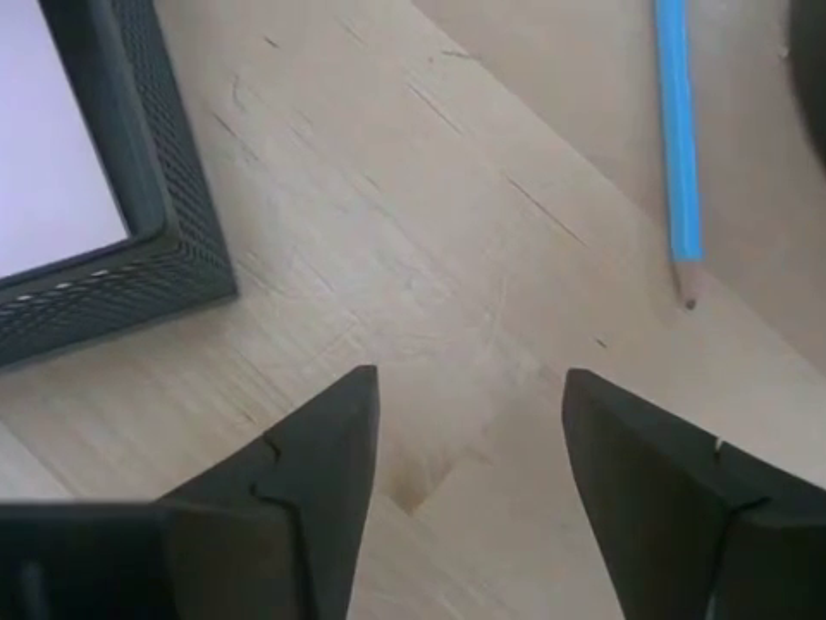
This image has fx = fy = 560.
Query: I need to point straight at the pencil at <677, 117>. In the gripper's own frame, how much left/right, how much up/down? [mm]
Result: 57 right, 52 up
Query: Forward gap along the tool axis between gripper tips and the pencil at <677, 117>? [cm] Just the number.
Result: 6.5
